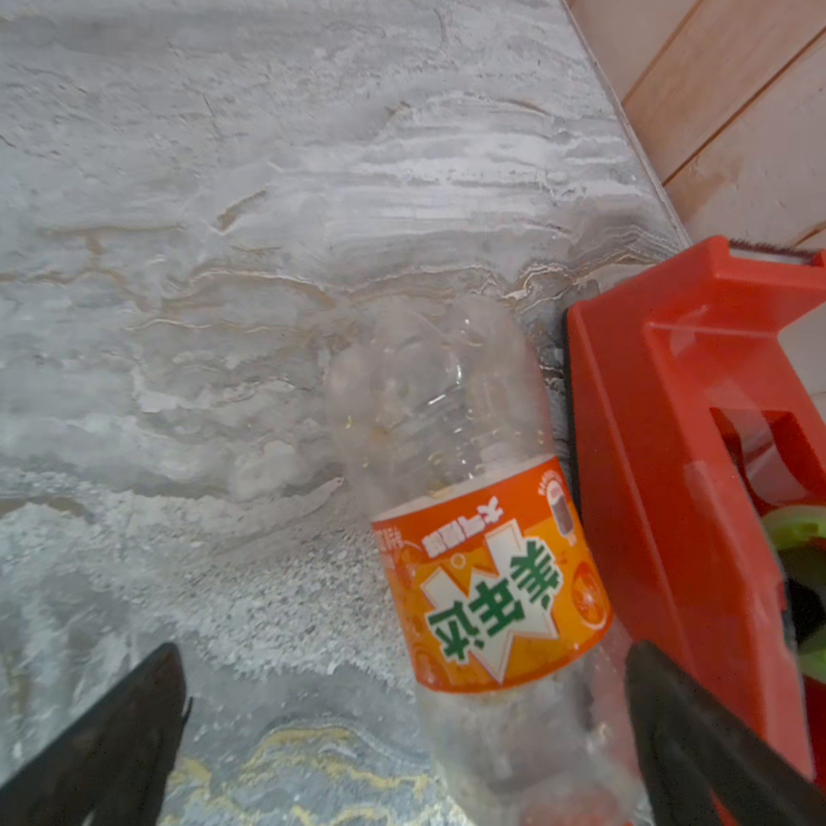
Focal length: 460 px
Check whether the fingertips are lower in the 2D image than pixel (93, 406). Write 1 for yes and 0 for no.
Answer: 1
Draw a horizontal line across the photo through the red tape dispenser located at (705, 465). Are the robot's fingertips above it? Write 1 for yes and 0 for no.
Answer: 0
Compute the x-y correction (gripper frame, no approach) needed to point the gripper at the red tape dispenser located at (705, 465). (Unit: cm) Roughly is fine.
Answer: right 8 / up 2
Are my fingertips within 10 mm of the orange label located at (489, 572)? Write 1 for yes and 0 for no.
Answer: 0
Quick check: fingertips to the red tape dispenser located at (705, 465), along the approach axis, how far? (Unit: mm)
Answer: 38
